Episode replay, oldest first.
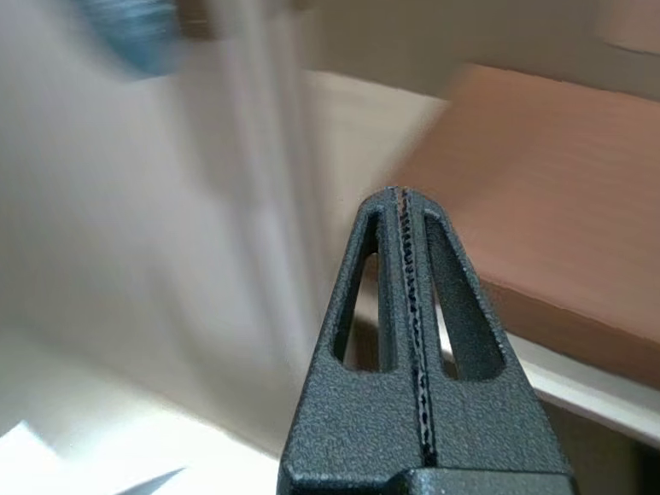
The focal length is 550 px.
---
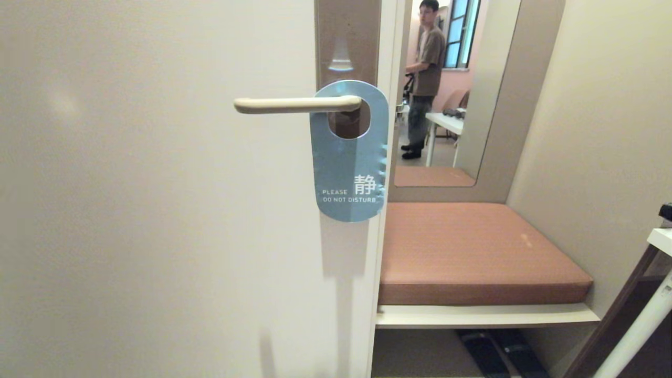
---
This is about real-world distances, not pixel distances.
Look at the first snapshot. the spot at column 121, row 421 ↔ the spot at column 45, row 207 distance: 59.1 centimetres.
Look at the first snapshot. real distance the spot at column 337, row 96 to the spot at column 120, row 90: 64.2 centimetres.
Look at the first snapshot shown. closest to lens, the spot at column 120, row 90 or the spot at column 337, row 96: The spot at column 120, row 90.
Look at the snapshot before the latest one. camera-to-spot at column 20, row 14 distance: 45.3 centimetres.
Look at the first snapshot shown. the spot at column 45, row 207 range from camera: 70.5 centimetres.
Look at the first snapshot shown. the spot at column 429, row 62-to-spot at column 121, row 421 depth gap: 15.0 centimetres.
